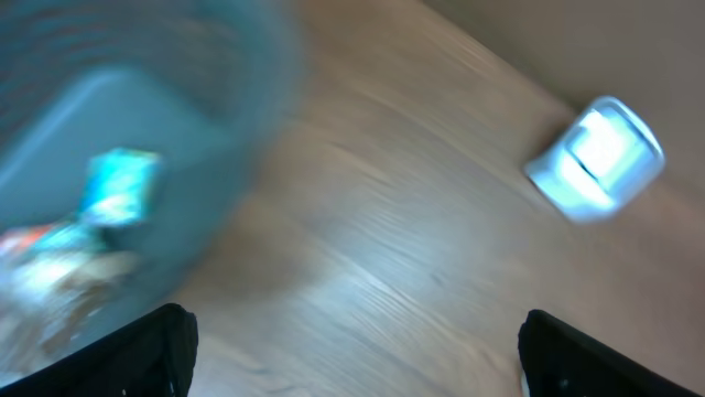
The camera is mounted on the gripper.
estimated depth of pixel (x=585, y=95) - 53.0 centimeters
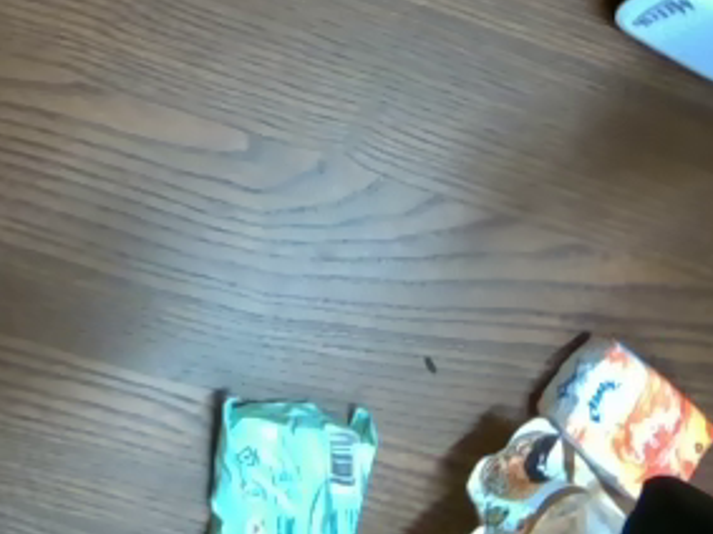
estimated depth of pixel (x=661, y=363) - 46.0 centimeters
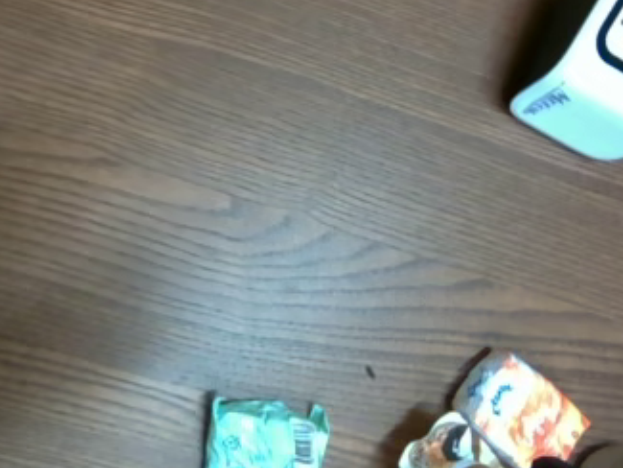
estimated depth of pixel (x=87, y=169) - 36.9 centimeters
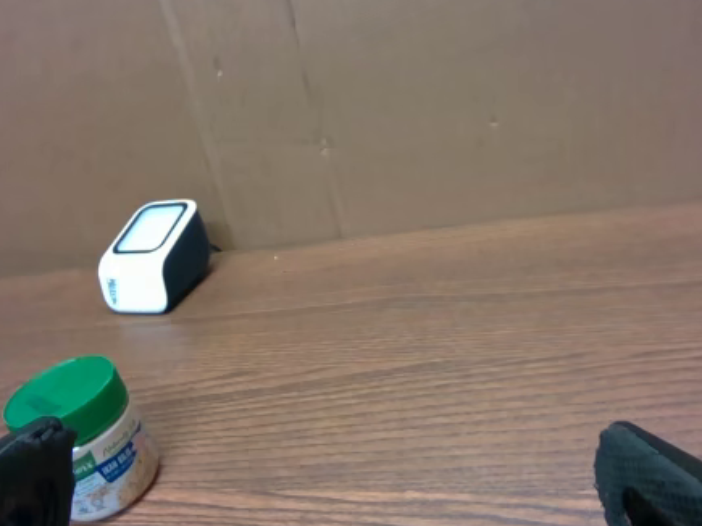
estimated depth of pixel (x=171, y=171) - 66.8 centimeters
